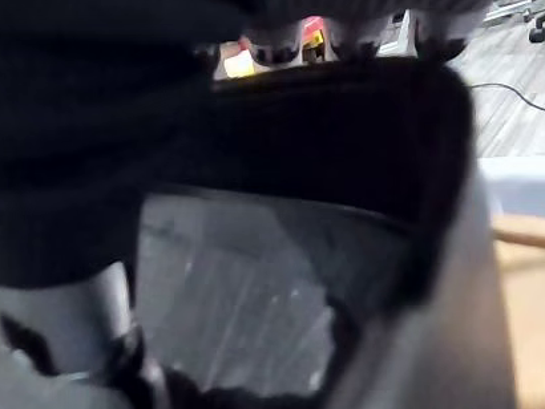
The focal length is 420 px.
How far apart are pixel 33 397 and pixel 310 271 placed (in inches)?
3.58

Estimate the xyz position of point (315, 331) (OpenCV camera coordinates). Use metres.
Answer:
(0.013, 0.038, 0.123)

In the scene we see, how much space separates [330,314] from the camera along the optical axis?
121mm

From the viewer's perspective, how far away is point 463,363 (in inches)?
2.72

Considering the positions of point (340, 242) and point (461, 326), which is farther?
point (340, 242)

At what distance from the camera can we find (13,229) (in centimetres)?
6.1

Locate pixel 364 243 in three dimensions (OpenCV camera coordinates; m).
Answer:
(0.026, 0.011, 0.116)

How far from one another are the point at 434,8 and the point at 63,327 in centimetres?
10.0

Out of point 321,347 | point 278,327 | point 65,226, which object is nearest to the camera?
point 65,226

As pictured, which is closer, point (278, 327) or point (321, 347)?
point (321, 347)

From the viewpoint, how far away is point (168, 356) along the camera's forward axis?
14.0 centimetres

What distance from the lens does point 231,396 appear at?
113 mm

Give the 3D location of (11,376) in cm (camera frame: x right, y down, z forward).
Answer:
(-8.4, 5.5, 13.4)

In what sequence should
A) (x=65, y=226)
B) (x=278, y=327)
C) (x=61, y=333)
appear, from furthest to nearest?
(x=278, y=327)
(x=61, y=333)
(x=65, y=226)

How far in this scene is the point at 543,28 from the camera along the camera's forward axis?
1430mm

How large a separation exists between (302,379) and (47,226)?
7.3 cm

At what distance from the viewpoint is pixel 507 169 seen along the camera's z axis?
257 millimetres

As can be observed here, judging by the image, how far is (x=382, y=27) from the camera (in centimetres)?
9.4

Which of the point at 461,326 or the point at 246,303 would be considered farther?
the point at 246,303

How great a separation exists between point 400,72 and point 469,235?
0.048 meters

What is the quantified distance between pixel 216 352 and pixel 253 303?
0.94 inches

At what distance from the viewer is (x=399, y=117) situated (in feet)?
0.335

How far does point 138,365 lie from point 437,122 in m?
0.097
